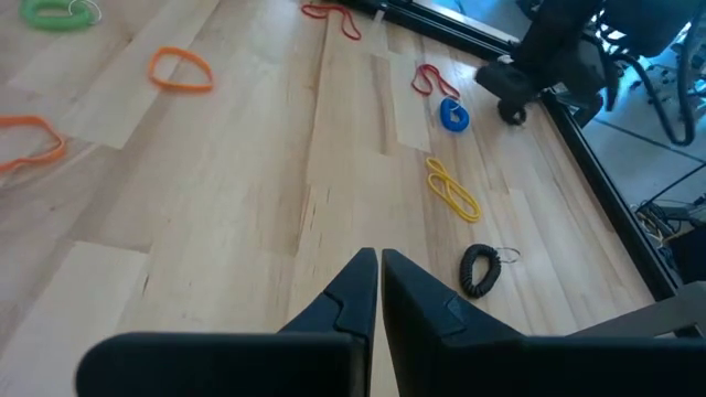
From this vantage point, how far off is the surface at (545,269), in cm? Roughly 34.4 cm from the viewpoint.
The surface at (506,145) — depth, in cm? 47.0 cm, roughly.
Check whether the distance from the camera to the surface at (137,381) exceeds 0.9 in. yep
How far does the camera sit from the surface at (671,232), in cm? It's roughly 216.8 cm from the lens.
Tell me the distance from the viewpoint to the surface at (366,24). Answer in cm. Roughly 54.7 cm.
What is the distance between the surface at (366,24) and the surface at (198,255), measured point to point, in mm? approx 458 mm
